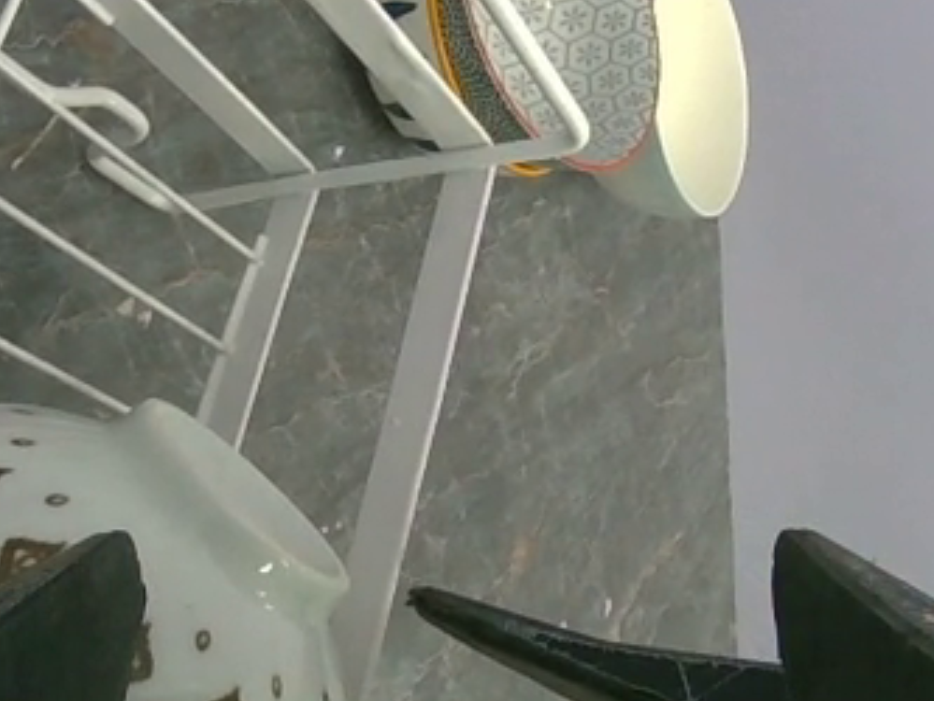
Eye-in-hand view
### Would the gripper still be short of the plain white glazed bowl near 713,82 after advancing 10 inches in the direction it points? Format: JSON
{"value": true}

### Would you say the plain white glazed bowl near 713,82 is left or right of the gripper? Format: JSON
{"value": "right"}

